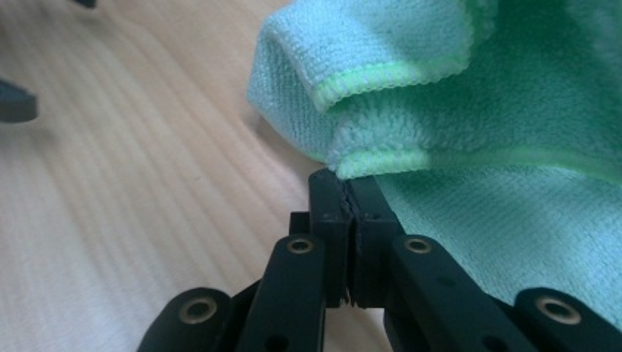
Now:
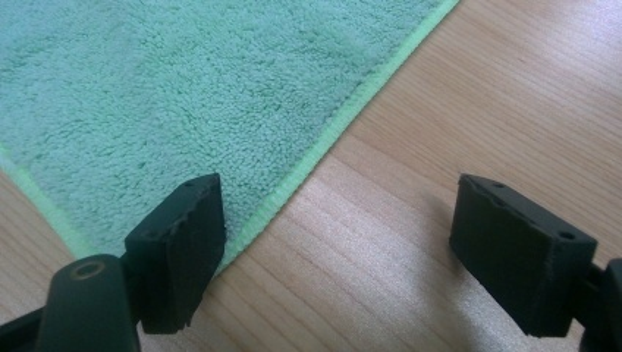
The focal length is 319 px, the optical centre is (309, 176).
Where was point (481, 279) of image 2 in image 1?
on the gripper
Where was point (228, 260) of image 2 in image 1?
out of view
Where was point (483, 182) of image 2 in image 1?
on the gripper
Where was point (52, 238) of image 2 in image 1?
out of view
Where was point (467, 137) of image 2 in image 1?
out of view
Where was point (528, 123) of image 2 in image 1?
out of view
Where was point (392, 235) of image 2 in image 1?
out of view
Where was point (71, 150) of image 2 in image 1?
out of view
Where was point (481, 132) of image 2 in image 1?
out of view
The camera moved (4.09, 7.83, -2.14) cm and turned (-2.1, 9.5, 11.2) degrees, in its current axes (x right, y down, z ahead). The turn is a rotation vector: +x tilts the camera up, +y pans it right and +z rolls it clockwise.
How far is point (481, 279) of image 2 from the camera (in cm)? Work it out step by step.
Match in image 1: it moves with the camera, so can't triangulate
Estimated depth ≈ 7.9 cm
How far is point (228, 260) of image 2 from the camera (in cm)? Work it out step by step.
Match in image 1: out of view, so can't triangulate
Estimated depth ≈ 10.1 cm
